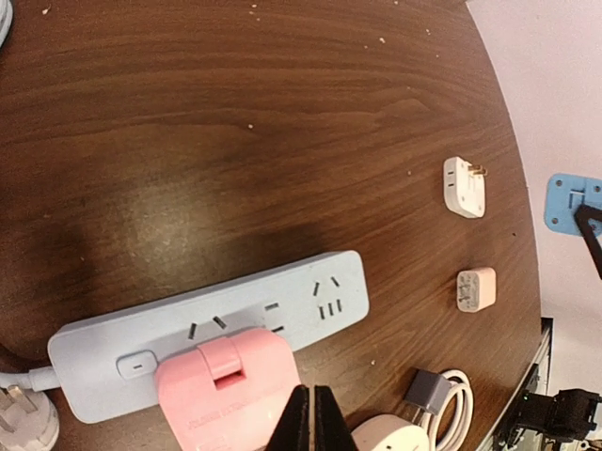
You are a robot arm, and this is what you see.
What's the z-distance of pixel <227, 136> from the camera?
approximately 17.4 cm

Between pixel <530, 153> and pixel <214, 312>, which is nearer the lens?
pixel <214, 312>

Does pixel <421, 196> fall at a range of less than 40 cm from the camera? Answer yes or no.
yes

Which one is deeper in the image, pixel <438, 85> or pixel <566, 347>?
pixel <566, 347>

I want to know how far pixel <340, 31> is from the camera.
approximately 23.3 cm

